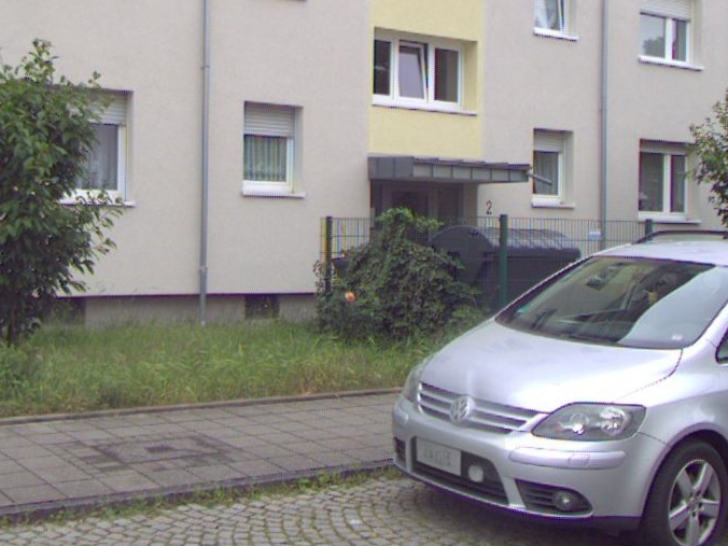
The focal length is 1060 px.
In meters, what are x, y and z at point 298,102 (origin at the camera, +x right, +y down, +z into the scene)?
(-0.95, -2.36, 15.20)

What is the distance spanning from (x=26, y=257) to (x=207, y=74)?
5.67m

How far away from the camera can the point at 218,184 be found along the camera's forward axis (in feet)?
47.2

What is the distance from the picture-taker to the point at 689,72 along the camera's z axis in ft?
68.5

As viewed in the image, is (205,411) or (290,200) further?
(290,200)

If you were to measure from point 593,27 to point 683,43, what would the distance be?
2.77 metres

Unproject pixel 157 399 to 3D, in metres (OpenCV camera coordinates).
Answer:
(-1.62, 0.95, 8.23)

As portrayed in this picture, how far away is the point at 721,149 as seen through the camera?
18.3 m

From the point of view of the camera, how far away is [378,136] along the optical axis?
16182mm

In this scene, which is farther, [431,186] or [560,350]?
[431,186]

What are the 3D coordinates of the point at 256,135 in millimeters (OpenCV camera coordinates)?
(-1550, -1903, 15175)

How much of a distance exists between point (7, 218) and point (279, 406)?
2.85 m

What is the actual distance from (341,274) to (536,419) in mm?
6611

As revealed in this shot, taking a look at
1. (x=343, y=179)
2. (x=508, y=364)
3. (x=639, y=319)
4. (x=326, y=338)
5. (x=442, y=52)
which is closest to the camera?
(x=508, y=364)

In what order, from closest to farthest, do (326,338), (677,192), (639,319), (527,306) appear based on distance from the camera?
(527,306) → (639,319) → (326,338) → (677,192)

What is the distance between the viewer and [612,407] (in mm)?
5625

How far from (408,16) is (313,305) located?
569 cm

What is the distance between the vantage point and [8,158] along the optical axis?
8.81 m

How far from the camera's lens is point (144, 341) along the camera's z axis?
10095 mm

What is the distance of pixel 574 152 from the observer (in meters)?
18.9

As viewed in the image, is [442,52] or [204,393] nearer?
[204,393]

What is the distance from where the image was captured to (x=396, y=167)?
53.1ft

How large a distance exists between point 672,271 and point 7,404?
4746 millimetres
